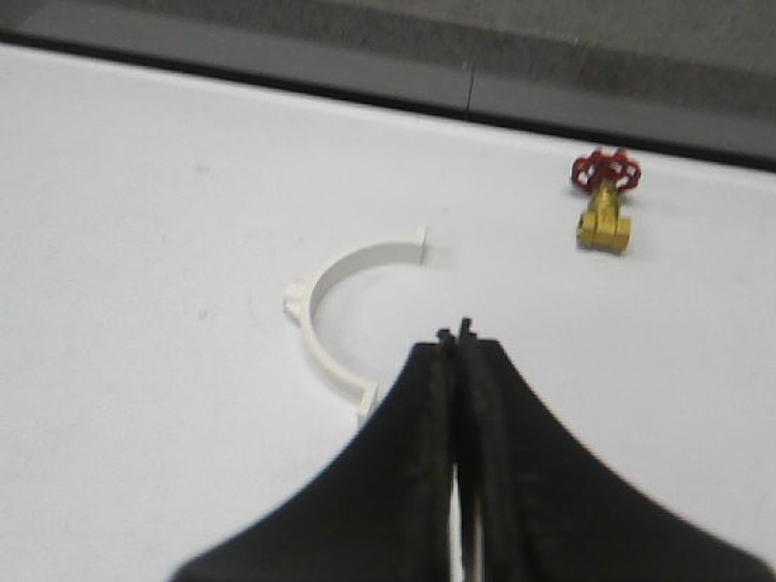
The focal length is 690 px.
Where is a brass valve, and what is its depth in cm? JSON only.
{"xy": [606, 230], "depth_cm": 48.6}
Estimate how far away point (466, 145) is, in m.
0.57
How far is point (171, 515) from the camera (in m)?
0.34
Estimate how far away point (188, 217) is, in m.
0.48
